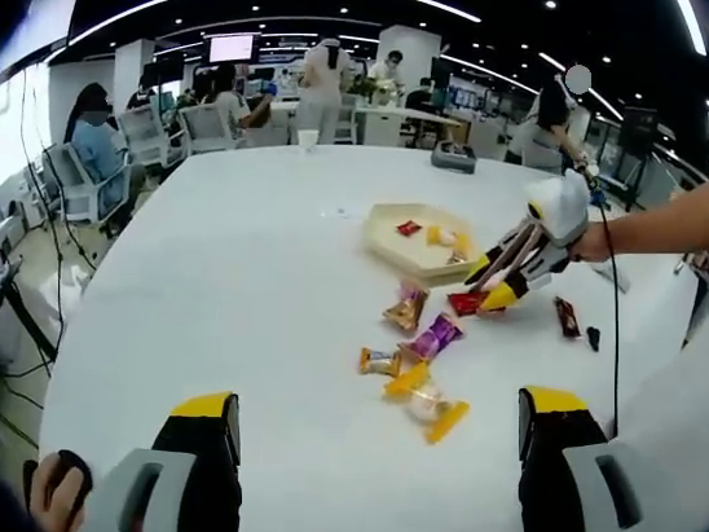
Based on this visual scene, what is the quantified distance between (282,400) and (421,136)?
3.803 m

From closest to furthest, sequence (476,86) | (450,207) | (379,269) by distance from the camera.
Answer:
(379,269)
(450,207)
(476,86)

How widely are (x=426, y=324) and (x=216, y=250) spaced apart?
336 millimetres

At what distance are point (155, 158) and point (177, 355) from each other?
2200 mm

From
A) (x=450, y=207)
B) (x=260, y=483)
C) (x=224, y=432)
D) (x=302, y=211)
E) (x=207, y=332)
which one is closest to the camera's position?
(x=224, y=432)

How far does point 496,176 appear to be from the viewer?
36.34 inches

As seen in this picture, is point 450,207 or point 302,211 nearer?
point 302,211

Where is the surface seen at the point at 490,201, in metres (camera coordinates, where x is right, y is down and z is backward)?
(0.381, -0.183, -0.689)

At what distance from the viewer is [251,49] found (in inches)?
76.52

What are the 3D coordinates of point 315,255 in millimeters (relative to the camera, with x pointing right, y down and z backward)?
(-60, -16, -414)

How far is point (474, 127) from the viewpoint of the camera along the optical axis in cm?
416.7

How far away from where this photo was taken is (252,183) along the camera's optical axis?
25.05 inches

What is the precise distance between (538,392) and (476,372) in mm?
200

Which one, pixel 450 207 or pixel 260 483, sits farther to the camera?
pixel 450 207

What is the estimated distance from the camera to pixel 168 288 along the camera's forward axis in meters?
0.329

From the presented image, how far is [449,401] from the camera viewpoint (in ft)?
0.725

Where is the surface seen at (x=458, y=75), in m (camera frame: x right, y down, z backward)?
(2.088, -3.980, -4.404)

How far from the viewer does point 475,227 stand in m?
0.541

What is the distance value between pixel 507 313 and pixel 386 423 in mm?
237

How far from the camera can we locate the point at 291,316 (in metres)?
0.315

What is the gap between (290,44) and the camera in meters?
4.187

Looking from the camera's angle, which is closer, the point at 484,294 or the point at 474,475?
the point at 474,475

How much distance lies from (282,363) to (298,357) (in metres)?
0.017
